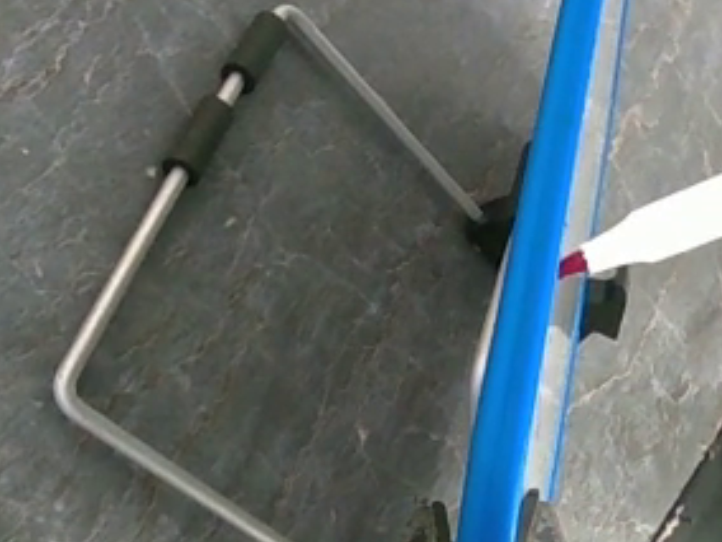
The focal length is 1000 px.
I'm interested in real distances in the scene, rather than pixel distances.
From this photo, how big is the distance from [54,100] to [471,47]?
0.605 feet

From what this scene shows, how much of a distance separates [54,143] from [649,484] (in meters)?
0.280

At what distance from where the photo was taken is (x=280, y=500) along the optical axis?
276 millimetres

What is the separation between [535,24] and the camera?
1.425 feet

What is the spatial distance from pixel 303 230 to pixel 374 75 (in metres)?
0.072

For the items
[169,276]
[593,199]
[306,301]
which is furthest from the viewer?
[593,199]

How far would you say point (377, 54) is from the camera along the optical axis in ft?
1.165

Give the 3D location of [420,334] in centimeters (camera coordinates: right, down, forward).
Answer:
(2.0, 2.1, 33.4)

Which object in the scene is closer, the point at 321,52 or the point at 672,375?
the point at 321,52

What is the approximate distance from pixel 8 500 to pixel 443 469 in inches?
5.73

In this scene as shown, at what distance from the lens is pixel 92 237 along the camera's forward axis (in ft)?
0.847

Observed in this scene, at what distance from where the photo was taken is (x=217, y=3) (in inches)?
12.13

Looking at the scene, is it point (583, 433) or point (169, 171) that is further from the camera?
point (583, 433)

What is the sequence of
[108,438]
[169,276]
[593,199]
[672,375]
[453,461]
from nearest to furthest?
1. [108,438]
2. [169,276]
3. [453,461]
4. [593,199]
5. [672,375]

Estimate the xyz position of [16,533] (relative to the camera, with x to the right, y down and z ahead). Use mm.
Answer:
(-75, 58, 224)

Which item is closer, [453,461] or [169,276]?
[169,276]

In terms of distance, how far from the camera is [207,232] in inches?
11.16

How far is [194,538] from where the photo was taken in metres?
0.254

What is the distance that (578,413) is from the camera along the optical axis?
1.277 ft

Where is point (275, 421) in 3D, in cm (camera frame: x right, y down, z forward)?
(-2.3, 4.2, 28.2)

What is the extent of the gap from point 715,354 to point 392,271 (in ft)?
0.771

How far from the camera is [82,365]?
0.809 ft
